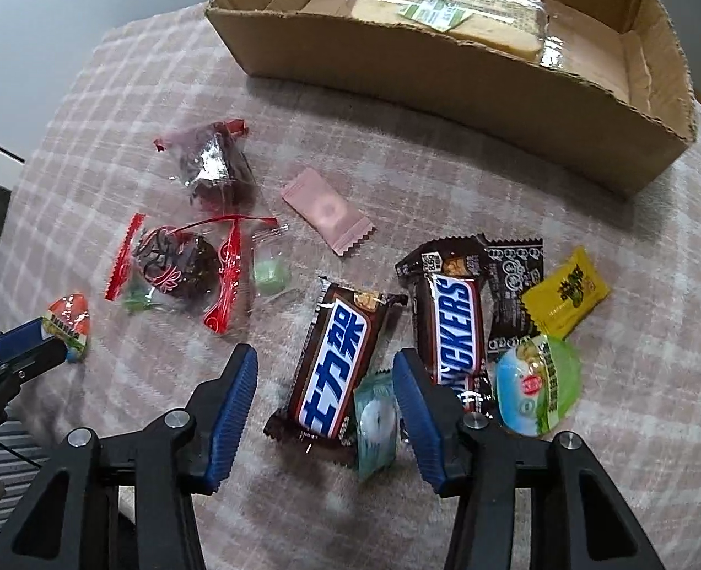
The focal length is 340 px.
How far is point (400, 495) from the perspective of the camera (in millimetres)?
133

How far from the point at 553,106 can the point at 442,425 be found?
0.125 meters

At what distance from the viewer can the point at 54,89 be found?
253 mm

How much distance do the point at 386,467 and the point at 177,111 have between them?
0.258 metres

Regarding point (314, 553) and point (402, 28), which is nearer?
point (402, 28)

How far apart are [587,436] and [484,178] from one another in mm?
137

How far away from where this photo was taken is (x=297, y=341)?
155 mm

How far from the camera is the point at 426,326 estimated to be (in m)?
0.130

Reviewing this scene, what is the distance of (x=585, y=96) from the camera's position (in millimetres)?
90

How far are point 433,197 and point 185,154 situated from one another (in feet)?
0.423

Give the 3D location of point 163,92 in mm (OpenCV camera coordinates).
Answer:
(-145, -151, 207)

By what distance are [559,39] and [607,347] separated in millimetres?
192

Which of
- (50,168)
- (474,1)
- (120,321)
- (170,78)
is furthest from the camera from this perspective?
(50,168)

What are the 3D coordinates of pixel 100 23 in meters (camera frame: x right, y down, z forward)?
(-0.338, -0.361, 0.264)

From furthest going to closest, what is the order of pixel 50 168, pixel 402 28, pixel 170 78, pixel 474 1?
pixel 50 168, pixel 170 78, pixel 474 1, pixel 402 28

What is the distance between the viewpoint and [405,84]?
0.143m

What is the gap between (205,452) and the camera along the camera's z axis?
0.219 ft

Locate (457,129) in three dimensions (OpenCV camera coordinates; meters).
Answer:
(0.058, -0.081, 0.159)

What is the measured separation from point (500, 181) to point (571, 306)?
6.9cm

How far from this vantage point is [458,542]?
4.9 centimetres

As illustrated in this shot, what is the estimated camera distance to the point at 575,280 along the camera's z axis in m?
0.127

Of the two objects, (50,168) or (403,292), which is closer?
(403,292)

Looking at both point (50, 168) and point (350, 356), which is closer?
point (350, 356)
